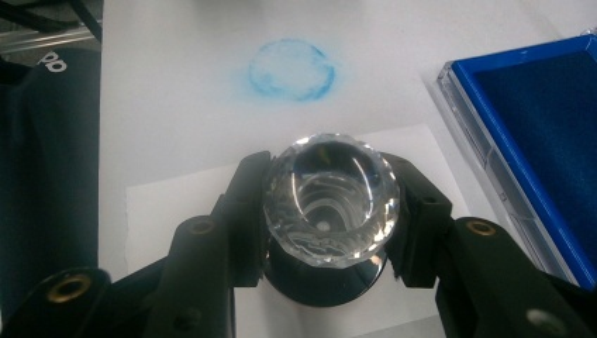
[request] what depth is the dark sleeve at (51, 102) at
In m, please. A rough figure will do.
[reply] roughly 0.20 m
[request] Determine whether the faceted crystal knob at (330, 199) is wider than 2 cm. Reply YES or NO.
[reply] YES
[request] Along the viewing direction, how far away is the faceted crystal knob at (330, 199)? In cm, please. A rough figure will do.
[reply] roughly 9 cm
